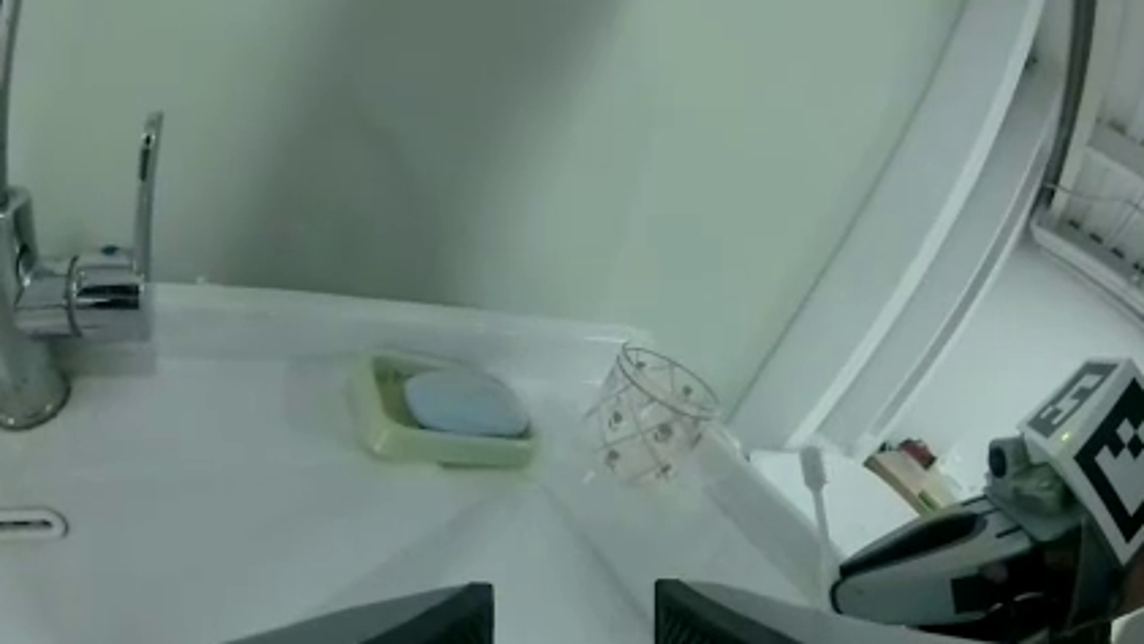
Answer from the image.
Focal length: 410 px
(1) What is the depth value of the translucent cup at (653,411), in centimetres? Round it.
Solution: I'd estimate 29 centimetres.
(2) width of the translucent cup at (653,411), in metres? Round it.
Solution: Close to 0.08 metres.
